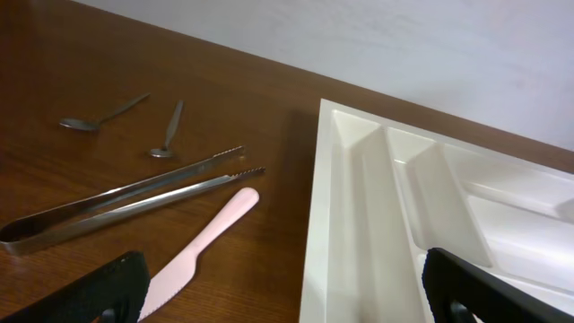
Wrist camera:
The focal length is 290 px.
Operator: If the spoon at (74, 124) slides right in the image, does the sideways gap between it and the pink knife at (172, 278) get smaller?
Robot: Yes.
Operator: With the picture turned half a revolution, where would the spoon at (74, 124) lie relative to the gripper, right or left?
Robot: Right.
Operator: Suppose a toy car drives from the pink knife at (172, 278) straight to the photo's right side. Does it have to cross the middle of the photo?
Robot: Yes.
